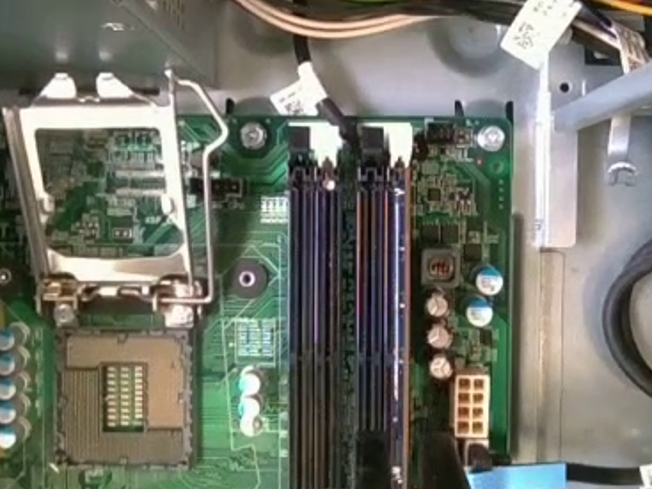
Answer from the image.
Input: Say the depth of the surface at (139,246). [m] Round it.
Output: The range from the camera to the surface at (139,246) is 0.22 m.
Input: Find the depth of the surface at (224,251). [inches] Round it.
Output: Seen from the camera, the surface at (224,251) lies at a depth of 8 in.
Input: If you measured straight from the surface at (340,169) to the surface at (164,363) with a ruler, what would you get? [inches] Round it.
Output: The straight-line distance between the surface at (340,169) and the surface at (164,363) is 3 in.
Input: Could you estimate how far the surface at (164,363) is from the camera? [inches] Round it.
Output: The range from the camera to the surface at (164,363) is 8 in.
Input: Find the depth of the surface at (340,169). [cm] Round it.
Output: Seen from the camera, the surface at (340,169) lies at a depth of 20 cm.
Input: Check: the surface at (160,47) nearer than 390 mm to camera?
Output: Yes.
